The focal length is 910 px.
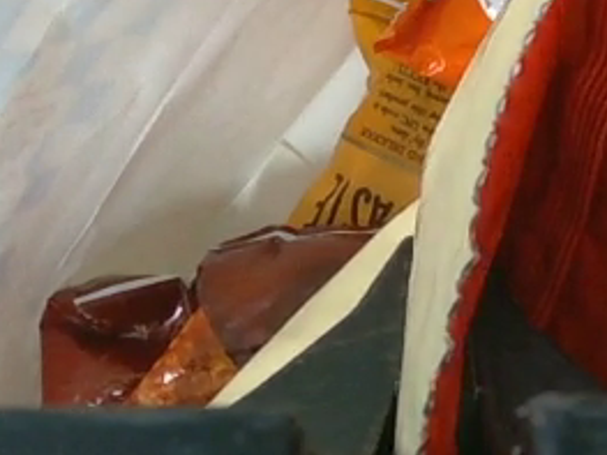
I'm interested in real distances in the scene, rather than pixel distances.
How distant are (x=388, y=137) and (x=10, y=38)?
0.345 ft

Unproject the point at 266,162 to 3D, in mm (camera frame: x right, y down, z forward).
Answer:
(-11, -21, 296)

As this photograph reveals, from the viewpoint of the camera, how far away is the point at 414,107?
22.9cm

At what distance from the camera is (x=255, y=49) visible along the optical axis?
0.245 metres

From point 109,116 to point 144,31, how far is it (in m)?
0.024

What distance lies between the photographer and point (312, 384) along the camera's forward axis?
8.7 centimetres

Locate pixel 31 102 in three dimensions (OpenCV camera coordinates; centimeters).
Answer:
(-5.0, -2.4, 17.8)

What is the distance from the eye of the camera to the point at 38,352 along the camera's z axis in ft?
0.863

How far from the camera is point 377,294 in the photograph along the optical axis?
11.6 centimetres

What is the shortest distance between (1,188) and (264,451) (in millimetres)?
164

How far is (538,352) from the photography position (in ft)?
0.305

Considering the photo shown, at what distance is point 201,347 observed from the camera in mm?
225

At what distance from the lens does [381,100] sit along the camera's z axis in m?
0.236

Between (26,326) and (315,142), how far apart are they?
0.325 feet

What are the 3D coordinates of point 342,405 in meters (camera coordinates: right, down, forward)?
(0.004, 0.015, 0.081)

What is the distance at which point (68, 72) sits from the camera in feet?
0.596
